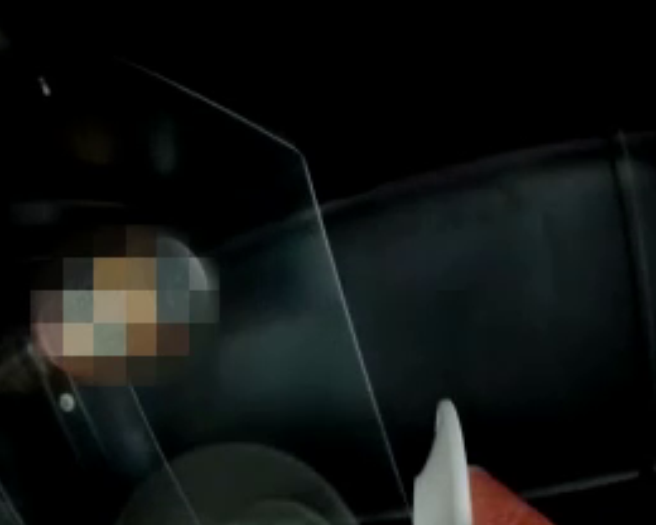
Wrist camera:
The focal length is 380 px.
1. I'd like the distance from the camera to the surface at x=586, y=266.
The depth is 23.7 centimetres.
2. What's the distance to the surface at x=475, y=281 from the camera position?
Somewhere near 26.5 centimetres.
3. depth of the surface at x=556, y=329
24.3 centimetres.
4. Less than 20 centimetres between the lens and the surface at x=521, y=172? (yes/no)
no
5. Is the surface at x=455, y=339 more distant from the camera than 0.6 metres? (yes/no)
no
